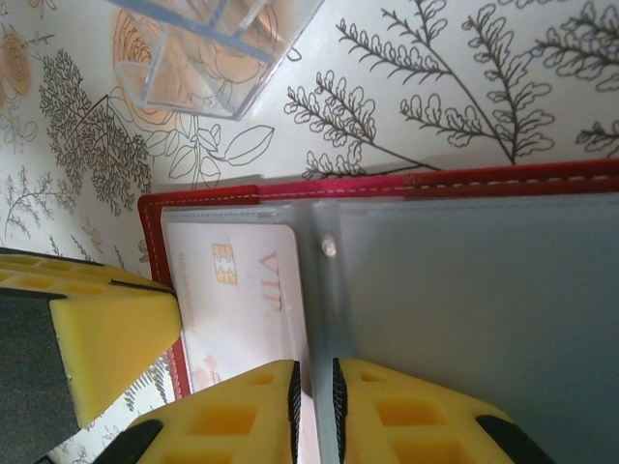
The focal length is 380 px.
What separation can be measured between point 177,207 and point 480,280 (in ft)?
0.307

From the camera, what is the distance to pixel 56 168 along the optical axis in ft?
0.590

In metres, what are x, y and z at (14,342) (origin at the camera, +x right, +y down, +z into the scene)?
(-0.073, 0.027, 0.091)

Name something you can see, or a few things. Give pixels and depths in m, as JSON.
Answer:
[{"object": "sleeve", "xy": [242, 291], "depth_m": 0.104}]

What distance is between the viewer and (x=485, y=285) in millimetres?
71

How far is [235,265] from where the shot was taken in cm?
10.3

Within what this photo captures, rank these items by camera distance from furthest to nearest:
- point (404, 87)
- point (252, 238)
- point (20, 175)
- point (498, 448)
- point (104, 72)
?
point (20, 175)
point (104, 72)
point (252, 238)
point (404, 87)
point (498, 448)

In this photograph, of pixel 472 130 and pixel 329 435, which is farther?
pixel 329 435

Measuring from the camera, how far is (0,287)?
0.096 m

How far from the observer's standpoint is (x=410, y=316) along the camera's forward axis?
81 millimetres

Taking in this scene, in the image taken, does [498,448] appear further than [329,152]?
No

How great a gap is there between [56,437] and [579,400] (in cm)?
12.1

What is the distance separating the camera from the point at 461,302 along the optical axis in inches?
2.93

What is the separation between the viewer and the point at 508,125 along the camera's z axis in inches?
2.60

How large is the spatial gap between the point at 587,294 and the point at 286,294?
0.201ft

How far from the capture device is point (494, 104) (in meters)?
0.067

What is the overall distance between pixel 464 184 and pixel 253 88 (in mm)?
58

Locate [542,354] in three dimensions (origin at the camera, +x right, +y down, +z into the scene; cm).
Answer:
(4.2, 2.2, 6.8)
